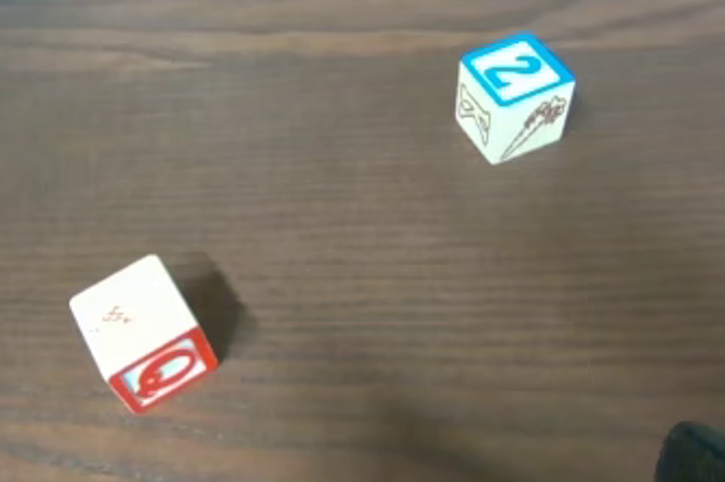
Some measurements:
### Before I do anything, I need to know how wide the block near (140,326) is. In m, please.
0.030

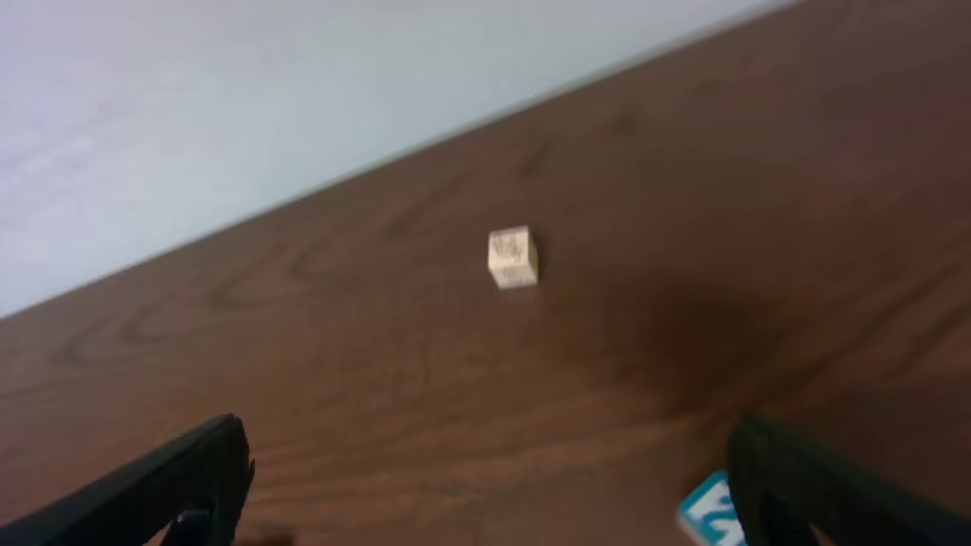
### Before I do anything, I need to know how wide the white cube near (513,263) is. In m, please.
0.034

